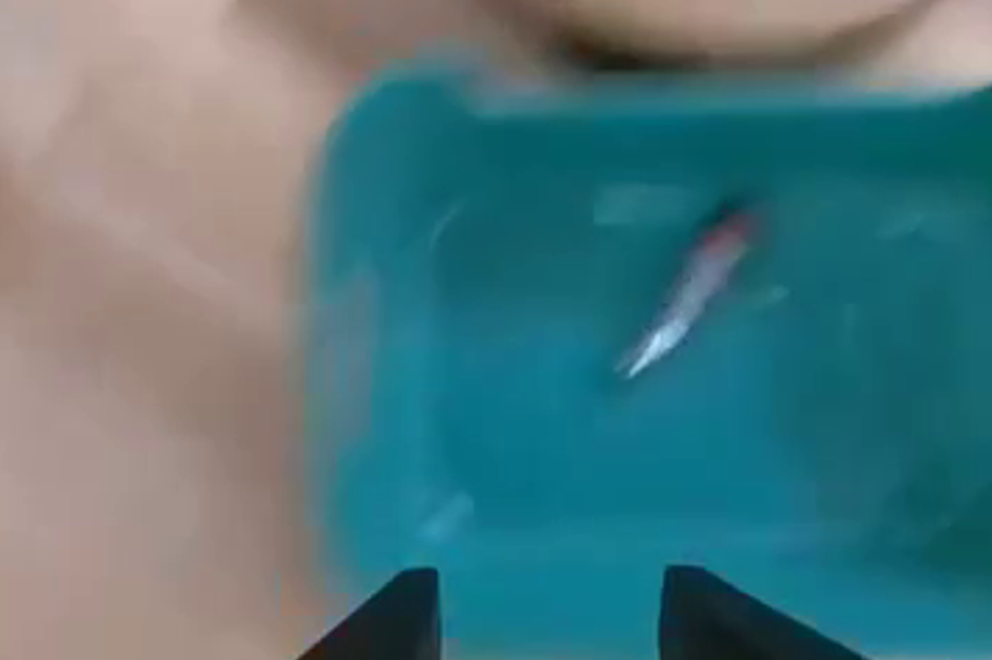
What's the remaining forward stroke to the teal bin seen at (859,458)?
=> 9.5 centimetres.
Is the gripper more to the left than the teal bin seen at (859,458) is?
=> Yep.
